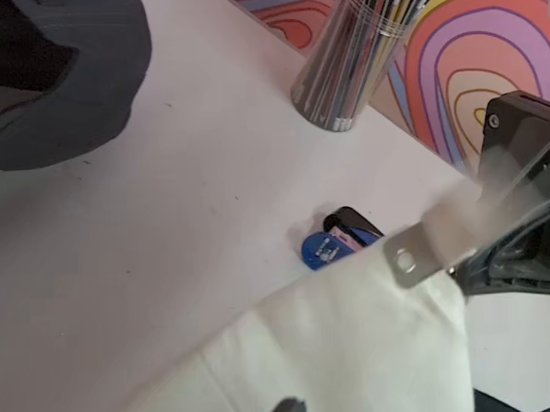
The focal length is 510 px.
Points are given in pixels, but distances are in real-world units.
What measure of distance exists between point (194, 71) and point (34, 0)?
0.722 feet

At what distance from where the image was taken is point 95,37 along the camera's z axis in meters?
0.35

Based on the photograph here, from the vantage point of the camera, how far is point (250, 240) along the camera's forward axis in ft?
1.53

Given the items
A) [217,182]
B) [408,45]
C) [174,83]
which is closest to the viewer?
[217,182]

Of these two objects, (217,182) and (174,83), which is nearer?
(217,182)

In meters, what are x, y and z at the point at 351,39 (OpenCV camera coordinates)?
(0.078, -0.161, 0.512)

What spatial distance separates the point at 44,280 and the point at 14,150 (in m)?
0.08

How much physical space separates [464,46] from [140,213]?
42.9 cm

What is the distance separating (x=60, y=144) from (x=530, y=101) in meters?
0.30

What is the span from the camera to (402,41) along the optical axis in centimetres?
51.7

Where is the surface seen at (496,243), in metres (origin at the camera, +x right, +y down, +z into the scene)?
(0.081, 0.014, 0.176)

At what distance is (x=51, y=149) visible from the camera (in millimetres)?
381

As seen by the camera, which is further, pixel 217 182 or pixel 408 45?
pixel 408 45

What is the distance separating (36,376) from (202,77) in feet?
1.00

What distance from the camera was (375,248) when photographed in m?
0.15

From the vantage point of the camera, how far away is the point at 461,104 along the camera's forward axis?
26.12 inches

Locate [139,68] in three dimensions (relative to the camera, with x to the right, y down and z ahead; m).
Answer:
(-0.086, -0.090, 0.387)

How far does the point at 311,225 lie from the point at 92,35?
0.775ft

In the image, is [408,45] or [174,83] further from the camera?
[408,45]

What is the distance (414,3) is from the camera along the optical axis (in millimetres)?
473

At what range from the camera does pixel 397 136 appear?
25.19 inches

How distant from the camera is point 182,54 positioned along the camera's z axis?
1.908ft

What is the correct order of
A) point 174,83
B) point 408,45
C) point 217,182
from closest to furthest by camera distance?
point 217,182
point 174,83
point 408,45
